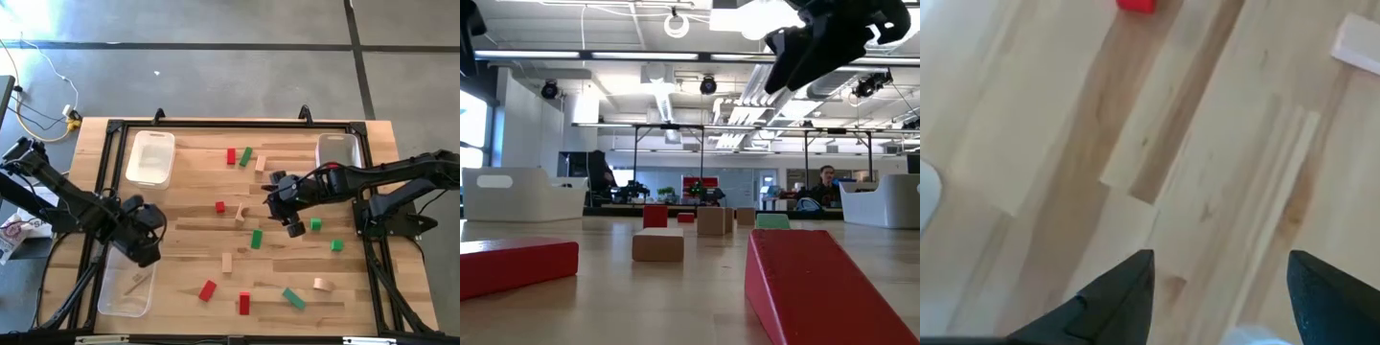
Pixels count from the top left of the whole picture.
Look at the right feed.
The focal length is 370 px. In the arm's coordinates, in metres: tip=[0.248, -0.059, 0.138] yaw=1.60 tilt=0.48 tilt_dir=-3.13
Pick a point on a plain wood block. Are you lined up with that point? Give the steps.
Plain wood block: pixel (1375, 50)
Where the gripper would land: (1206, 260)
Error right in the image ≈ 0.124 m
Error up in the image ≈ 0.151 m
Image right, in the arm's axes = (cos(yaw), sin(yaw)) = (cos(1.60), sin(1.60)) = (-0.029, 1.000)
Image up, in the arm's axes = (-sin(yaw), cos(yaw)) = (-1.000, -0.029)
Move = error right × image right + error up × image up = 0.124 × (-0.029, 1.000) + 0.151 × (-1.000, -0.029) = (-0.155, 0.120) m
Goal = tip + move = (0.248, -0.059) + (-0.155, 0.120) = (0.093, 0.061) m
Distance to move = √((-0.155)² + 0.120²) = 0.196 m
Lined up (within 0.02 m)? 0.196 ≥ 0.02, so no
